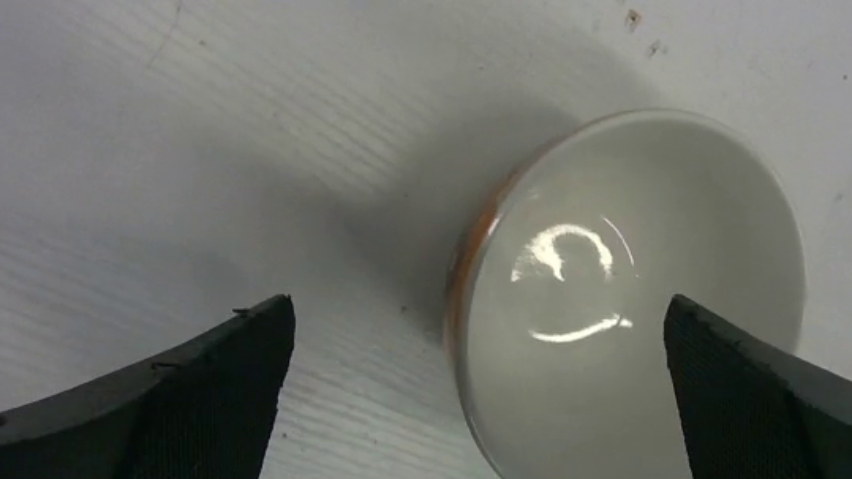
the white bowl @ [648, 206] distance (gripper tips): 10.8 cm.
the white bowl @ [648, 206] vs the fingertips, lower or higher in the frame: Higher.
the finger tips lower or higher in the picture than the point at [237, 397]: Higher.
